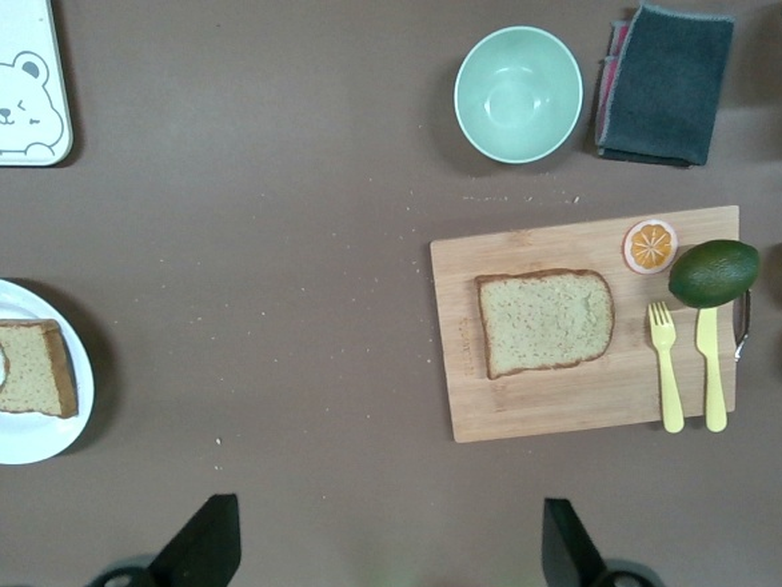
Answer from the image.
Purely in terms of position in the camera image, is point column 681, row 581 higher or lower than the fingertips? Point column 681, row 581 is lower in the camera image.
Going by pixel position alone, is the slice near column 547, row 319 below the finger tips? No.
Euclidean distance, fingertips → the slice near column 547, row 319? The slice near column 547, row 319 is 41.8cm away.
